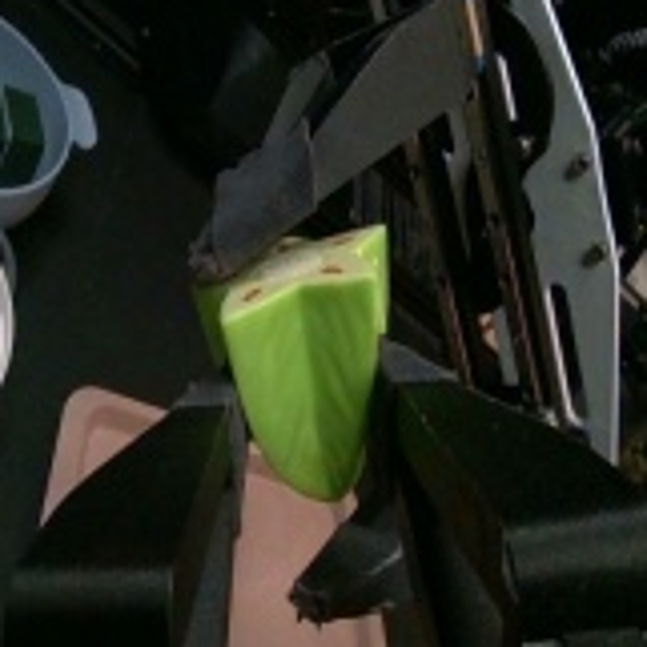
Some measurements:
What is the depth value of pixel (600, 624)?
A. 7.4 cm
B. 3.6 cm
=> A
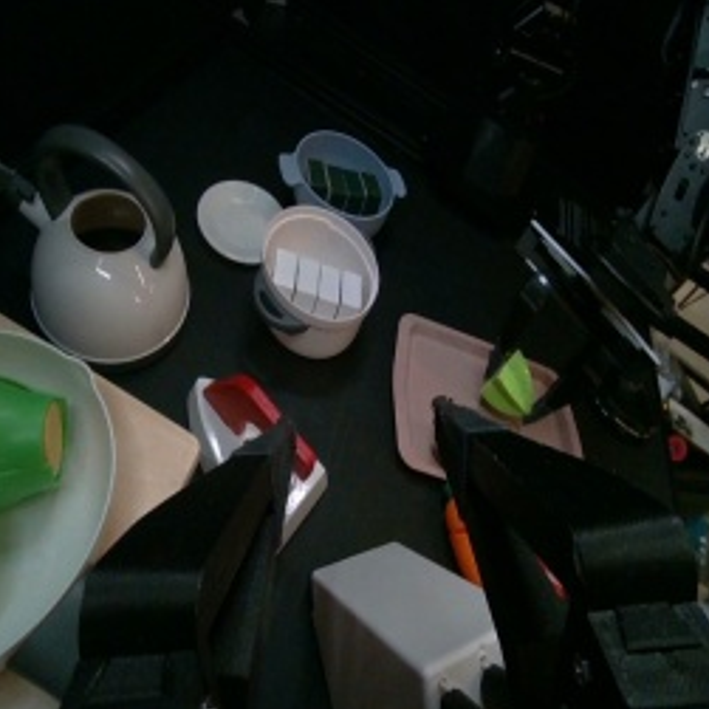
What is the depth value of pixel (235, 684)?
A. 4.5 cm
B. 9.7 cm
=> B
